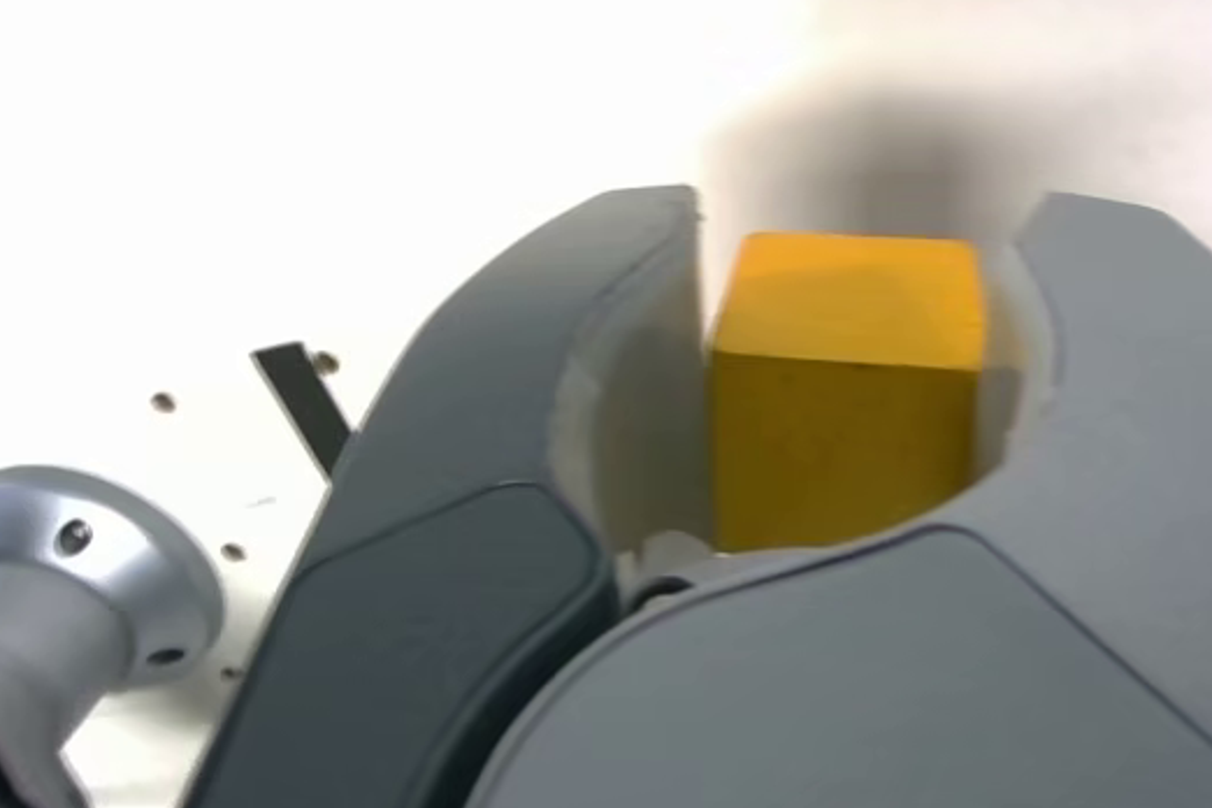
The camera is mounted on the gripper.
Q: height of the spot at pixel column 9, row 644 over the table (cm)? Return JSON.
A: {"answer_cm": 5.1}
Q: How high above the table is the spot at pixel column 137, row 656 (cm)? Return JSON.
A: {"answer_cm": 2.3}
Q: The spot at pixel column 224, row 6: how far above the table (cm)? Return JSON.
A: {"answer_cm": 0.0}
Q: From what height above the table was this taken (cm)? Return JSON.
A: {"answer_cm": 23.4}
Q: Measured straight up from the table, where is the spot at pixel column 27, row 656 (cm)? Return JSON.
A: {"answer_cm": 5.1}
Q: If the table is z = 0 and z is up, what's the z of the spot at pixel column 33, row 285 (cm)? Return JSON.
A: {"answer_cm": 0.0}
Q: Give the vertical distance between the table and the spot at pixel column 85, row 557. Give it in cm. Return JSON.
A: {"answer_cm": 1.9}
